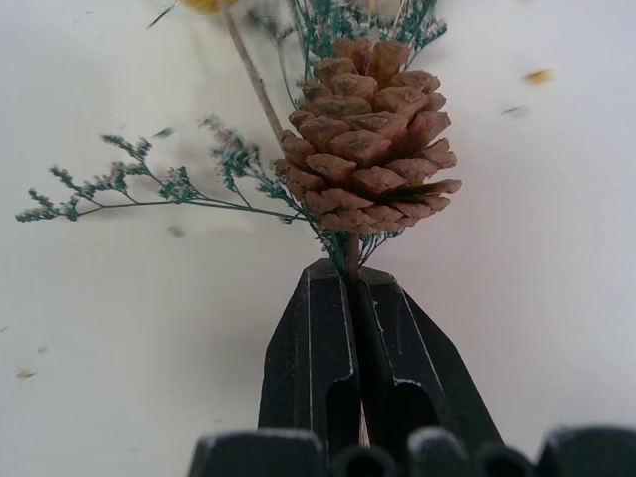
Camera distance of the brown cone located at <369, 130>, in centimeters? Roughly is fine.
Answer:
About 8 cm.
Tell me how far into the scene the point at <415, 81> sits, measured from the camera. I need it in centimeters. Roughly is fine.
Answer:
About 9 cm.
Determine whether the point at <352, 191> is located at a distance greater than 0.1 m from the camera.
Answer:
No.
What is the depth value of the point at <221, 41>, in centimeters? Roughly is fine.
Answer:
About 15 cm.
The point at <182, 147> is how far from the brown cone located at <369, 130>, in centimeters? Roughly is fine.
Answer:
About 8 cm.
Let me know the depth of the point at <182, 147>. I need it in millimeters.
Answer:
About 138 mm.
